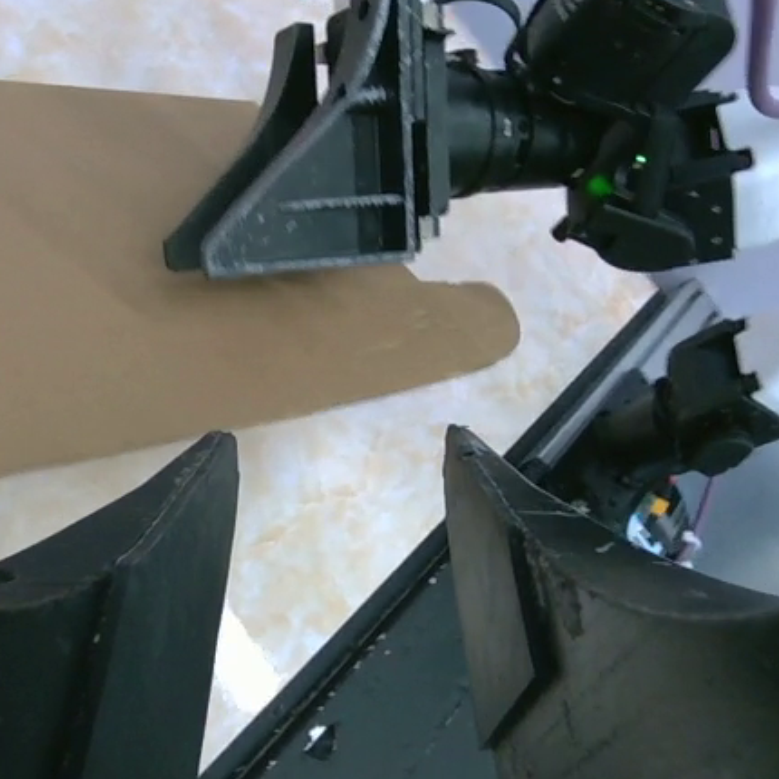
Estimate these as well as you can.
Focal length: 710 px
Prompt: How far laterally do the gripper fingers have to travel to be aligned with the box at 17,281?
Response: Left: 12.0 centimeters

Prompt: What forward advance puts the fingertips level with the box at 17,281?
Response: Around 10.7 centimeters

